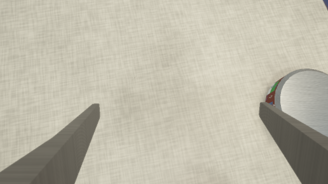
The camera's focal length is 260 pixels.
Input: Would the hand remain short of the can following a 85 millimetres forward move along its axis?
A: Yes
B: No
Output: A: Yes
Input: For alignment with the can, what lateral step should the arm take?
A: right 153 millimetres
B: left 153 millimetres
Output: A: right 153 millimetres
